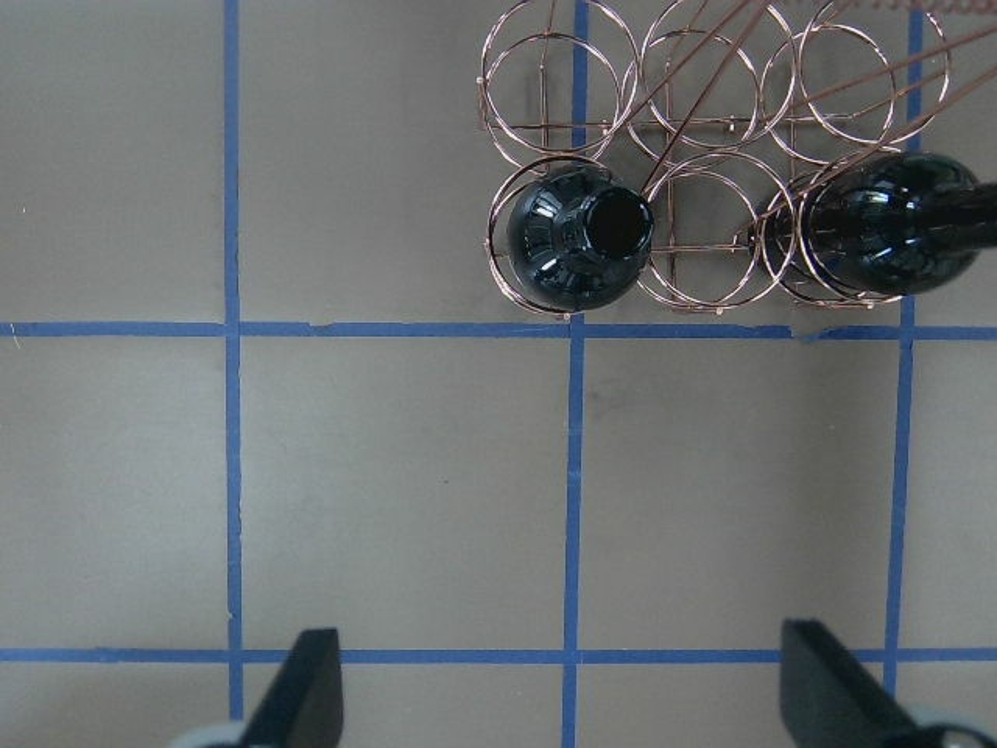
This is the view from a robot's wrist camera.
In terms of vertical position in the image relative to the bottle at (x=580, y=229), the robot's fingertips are further down.
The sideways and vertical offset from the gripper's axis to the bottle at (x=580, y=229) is 0.016 m right and 0.102 m up.
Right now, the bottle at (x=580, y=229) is 0.154 m from the gripper tips.
